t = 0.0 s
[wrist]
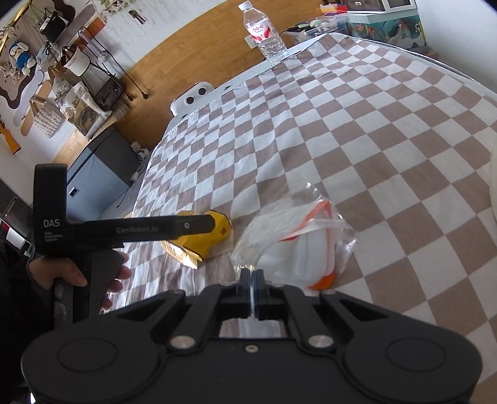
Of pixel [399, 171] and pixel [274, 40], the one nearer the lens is pixel [399, 171].
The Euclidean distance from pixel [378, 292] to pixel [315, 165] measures 163 mm.
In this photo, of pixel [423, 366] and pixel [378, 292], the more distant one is pixel [378, 292].
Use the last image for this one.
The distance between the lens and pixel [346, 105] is 310 mm.
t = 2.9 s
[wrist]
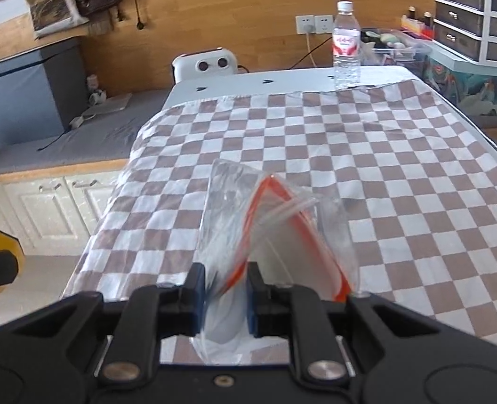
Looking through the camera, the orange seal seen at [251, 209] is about 140 mm away.
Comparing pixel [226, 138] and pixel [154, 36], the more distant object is pixel [154, 36].
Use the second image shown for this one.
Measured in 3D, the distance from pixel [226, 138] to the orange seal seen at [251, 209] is 527 mm.
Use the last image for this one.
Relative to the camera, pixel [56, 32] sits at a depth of 1312 mm.
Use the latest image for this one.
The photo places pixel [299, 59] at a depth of 1494 mm.
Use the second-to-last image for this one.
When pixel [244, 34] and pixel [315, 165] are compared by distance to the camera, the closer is pixel [315, 165].
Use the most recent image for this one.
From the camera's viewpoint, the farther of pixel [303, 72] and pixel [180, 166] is pixel [303, 72].
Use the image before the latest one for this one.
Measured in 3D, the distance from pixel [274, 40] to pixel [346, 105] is 344 mm.
